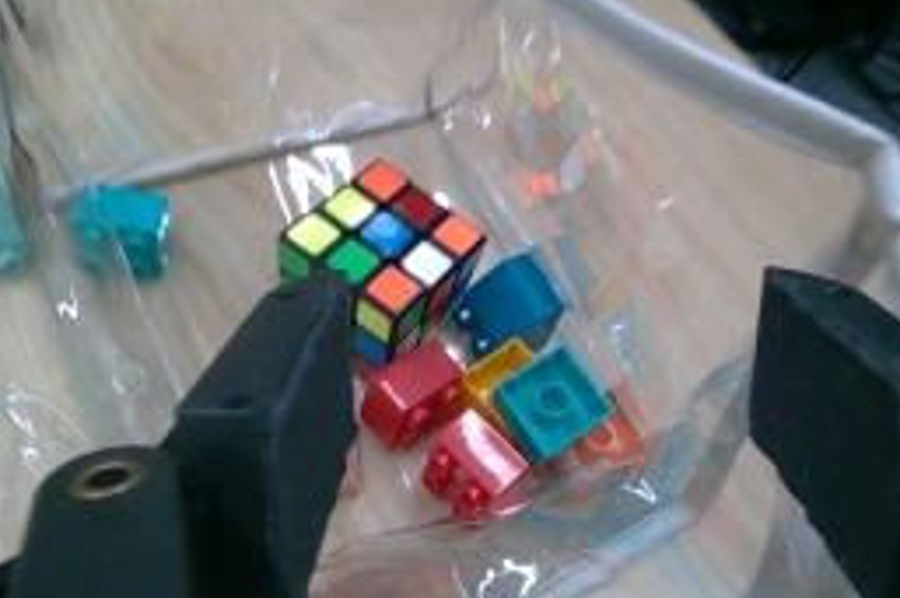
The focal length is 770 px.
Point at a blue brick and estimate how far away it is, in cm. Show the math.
Pixel: (555, 403)
Opposite edges: (512, 429), (590, 377)
Apparent size = sqrt((590 - 512)^2 + (429 - 377)^2) = 94 px
Actual size ≈ 3.4 cm
Depth = focal length * actual size / apparent size = 770 * 3.4 / 94 = 27.9 cm
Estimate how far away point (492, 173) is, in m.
0.396
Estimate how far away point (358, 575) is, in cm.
26.1
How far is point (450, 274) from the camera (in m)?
0.284
